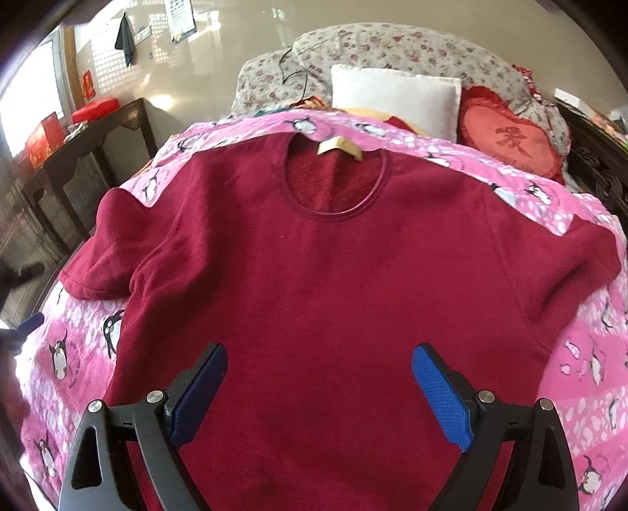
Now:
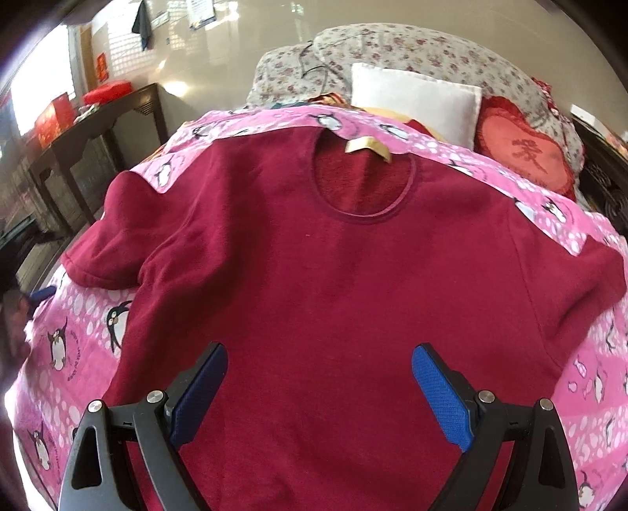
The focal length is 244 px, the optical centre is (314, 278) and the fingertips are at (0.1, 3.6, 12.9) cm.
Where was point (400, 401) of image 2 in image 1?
[382, 395]
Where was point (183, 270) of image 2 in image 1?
[169, 277]
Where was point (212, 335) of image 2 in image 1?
[199, 337]
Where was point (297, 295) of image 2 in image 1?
[275, 295]
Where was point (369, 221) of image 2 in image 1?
[340, 218]
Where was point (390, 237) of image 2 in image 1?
[361, 232]
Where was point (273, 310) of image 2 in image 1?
[253, 310]
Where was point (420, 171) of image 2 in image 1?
[391, 166]
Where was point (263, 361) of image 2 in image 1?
[247, 360]
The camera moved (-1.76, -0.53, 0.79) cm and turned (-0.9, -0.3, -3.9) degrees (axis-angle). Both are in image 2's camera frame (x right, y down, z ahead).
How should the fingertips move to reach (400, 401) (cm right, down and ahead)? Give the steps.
In image 1: (382, 395)
Lens distortion: too large to triangulate
Estimated depth ≈ 13.0 cm
Right of the camera ≈ 5.3 cm
Down from the camera ≈ 7.6 cm
From the fingertips = (right, down, depth) - fingertips = (5.3, 7.6, 13.0) - (0.1, 3.6, 12.9) = (5.2, 4.0, 0.1) cm
Between the fingers? no
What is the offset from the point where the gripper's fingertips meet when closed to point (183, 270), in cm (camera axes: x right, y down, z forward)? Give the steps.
In image 1: (169, 277)
Lens distortion: too large to triangulate
Estimated depth ≈ 16.6 cm
Right of the camera ≈ -9.9 cm
Down from the camera ≈ -0.6 cm
From the fingertips = (right, down, depth) - fingertips = (-9.9, -0.6, 16.6) - (0.1, 3.6, 12.9) = (-10.0, -4.2, 3.7) cm
Between the fingers? no
